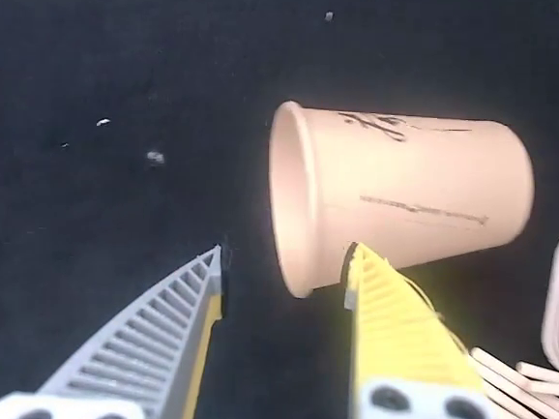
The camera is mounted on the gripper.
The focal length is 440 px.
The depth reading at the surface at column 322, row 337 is 20.3 centimetres.
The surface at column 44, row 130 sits 19.8 centimetres from the camera.
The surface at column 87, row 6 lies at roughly 19.9 centimetres from the camera.
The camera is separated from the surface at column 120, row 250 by 20.0 centimetres.
